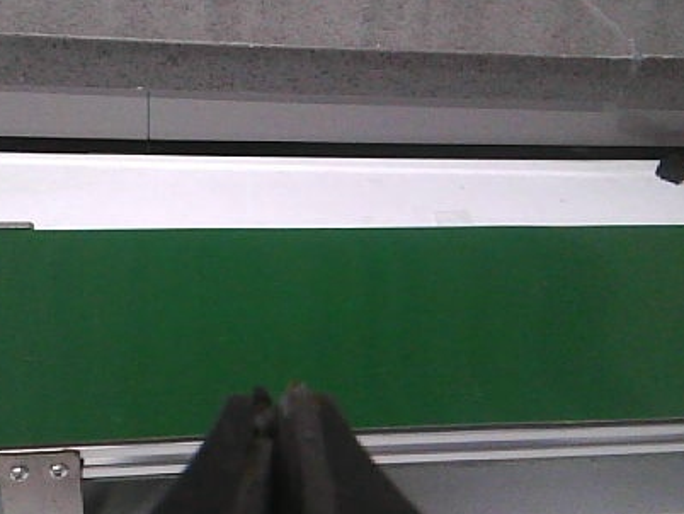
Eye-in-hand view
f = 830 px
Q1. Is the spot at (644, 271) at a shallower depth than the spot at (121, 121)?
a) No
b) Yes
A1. b

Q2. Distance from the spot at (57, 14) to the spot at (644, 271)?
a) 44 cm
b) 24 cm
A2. a

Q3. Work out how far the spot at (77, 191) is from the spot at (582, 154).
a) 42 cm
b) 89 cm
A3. a

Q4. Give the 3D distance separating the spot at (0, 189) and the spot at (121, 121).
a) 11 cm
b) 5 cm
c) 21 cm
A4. a

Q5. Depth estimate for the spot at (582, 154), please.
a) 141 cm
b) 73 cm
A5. b

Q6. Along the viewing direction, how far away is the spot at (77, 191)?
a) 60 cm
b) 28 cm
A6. a

